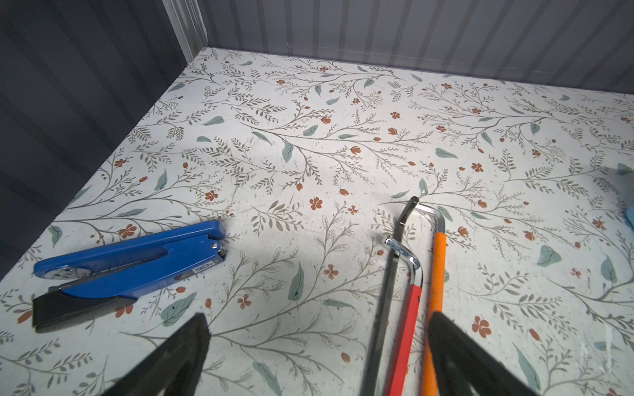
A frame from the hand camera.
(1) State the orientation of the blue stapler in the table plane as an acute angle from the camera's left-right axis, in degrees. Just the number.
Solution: 17
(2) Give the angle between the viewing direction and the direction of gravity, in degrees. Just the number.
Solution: 35
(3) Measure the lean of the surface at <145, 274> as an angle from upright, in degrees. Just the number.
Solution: 80
